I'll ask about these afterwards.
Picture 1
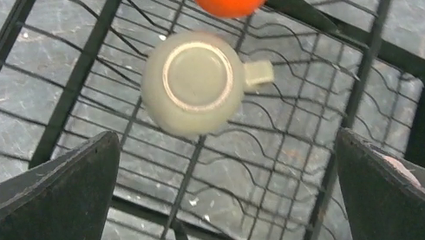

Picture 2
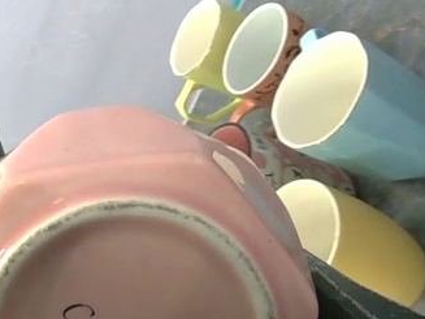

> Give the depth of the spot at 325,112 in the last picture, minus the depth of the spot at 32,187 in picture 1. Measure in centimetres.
28.7 cm
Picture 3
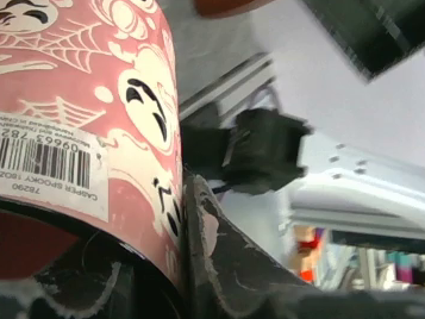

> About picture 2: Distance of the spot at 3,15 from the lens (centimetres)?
70.6 cm
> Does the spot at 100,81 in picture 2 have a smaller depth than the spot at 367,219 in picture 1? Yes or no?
no
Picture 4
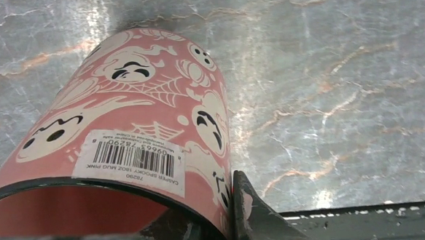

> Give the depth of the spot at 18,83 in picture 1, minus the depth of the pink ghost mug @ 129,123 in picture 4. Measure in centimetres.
33.8 cm
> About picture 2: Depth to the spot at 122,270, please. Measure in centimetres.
8.2 cm
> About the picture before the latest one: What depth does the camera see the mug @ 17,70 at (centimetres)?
10.1 cm
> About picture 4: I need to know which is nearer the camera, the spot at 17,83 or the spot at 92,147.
the spot at 92,147
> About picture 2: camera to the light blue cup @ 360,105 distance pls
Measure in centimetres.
35.9 cm
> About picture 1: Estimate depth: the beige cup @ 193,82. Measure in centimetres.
21.5 cm
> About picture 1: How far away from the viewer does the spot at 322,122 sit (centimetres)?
47.1 cm
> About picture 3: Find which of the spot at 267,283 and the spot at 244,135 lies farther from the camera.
the spot at 244,135
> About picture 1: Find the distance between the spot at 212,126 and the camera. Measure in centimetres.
22.1 cm
